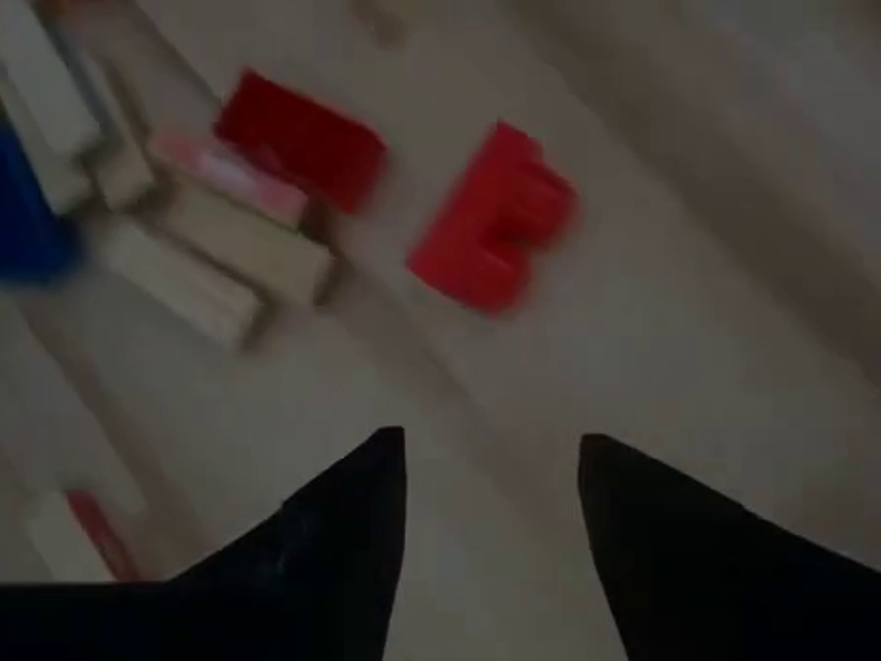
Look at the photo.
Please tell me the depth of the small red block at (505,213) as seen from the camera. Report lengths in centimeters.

It's roughly 22.1 cm from the lens.

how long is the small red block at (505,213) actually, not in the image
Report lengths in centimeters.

My estimate is 6.0 cm.

